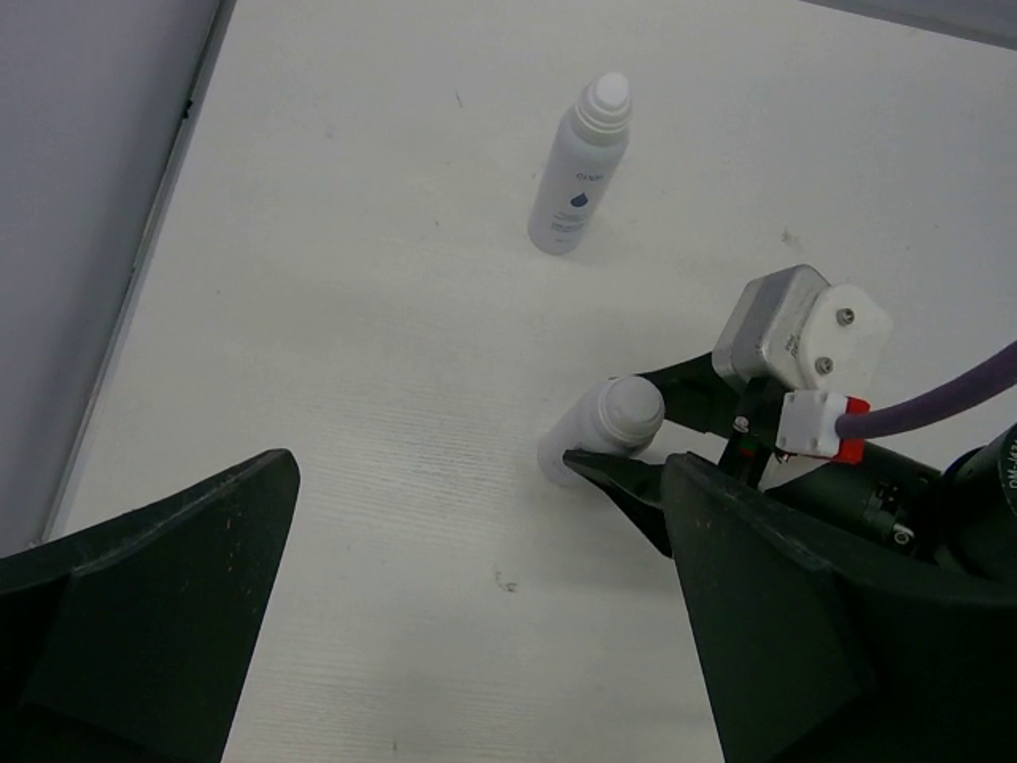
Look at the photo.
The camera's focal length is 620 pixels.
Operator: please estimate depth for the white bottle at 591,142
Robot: 34.8 centimeters
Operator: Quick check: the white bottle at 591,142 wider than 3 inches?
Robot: no
